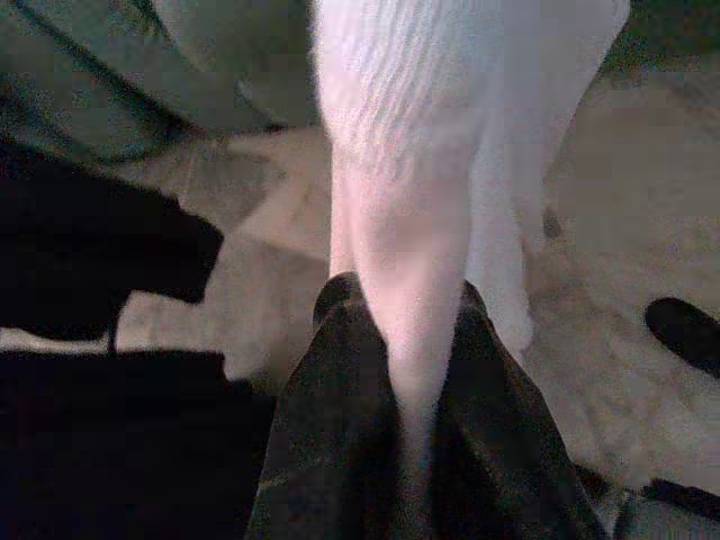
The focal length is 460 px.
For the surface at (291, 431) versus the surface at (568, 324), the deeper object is the surface at (568, 324).
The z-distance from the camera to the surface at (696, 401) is 21.7 in.
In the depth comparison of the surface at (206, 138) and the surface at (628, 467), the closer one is the surface at (628, 467).
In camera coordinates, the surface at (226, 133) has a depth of 33.1 in.
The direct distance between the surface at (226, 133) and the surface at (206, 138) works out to 2.5 in.
